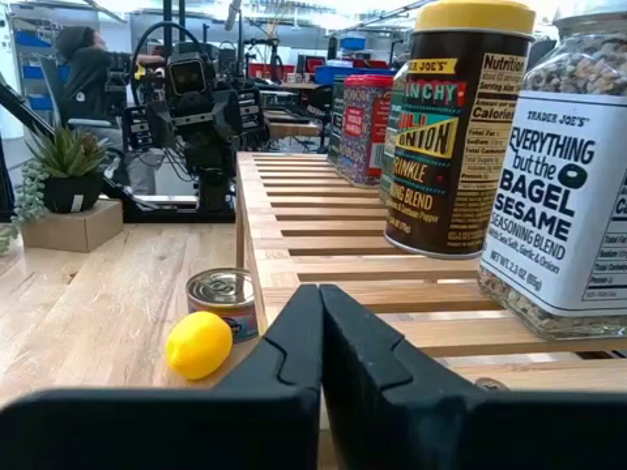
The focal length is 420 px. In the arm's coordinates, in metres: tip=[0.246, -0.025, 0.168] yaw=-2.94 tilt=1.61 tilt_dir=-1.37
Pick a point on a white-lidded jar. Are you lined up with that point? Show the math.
White-lidded jar: pixel (594, 170)
Where the gripper would land, going straight down: below the image
Gap right in the image ≈ 0.074 m
Gap up in the image ≈ 0.016 m
Image right, in the arm's axes = (cos(yaw), sin(yaw)) = (cos(-2.94), sin(-2.94)) = (-0.980, -0.200)
Image up, in the arm's axes = (-sin(yaw), cos(yaw)) = (0.200, -0.980)
Move = gap right × image right + gap up × image up = 0.074 × (-0.980, -0.200) + 0.016 × (0.200, -0.980) = (-0.069, -0.030) m
Target = tip + move = (0.246, -0.025) + (-0.069, -0.030) = (0.177, -0.055) m
Length of the move = √((-0.069)² + (-0.030)²) = 0.075 m
Lined up (within 0.02 m)? 0.075 ≥ 0.02, so no
